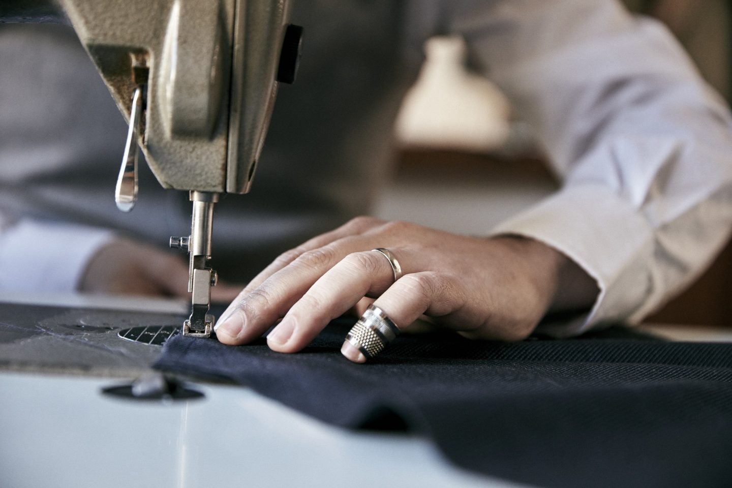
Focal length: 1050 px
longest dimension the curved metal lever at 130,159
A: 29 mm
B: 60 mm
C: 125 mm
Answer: B: 60 mm
